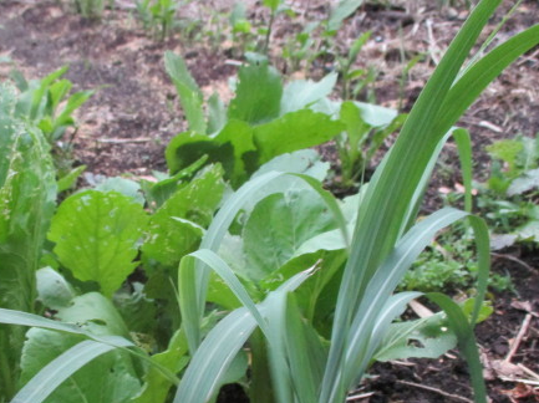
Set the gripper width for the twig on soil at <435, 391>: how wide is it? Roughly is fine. 3 mm.
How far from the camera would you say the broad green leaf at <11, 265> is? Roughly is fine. 711 mm.
